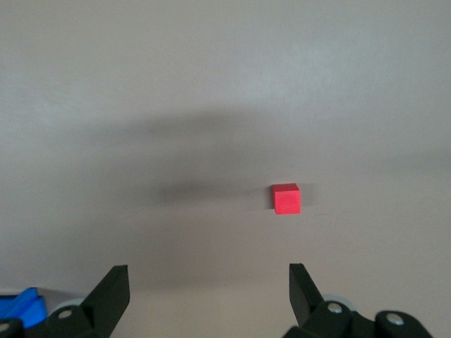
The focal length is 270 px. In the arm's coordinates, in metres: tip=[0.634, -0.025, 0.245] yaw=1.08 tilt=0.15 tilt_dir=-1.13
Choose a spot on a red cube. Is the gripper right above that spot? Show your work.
Red cube: pixel (285, 193)
Going straight down, the gripper lands at: (233, 169)
Gap right in the image ≈ 0.074 m
Gap up in the image ≈ -0.028 m
Image right, in the arm's axes = (cos(yaw), sin(yaw)) = (cos(1.08), sin(1.08)) = (0.471, 0.882)
Image up, in the arm's axes = (-sin(yaw), cos(yaw)) = (-0.882, 0.471)
Move = gap right * image right + gap up * image up = 0.074 * (0.471, 0.882) + (-0.028) * (-0.882, 0.471) = (0.060, 0.052) m
Target = tip + move = (0.634, -0.025) + (0.060, 0.052) = (0.694, 0.027) m
Distance to move = sqrt(0.060^2 + 0.052^2) = 0.079 m
Lined up (within 0.02 m)? 0.079 >= 0.02, so no
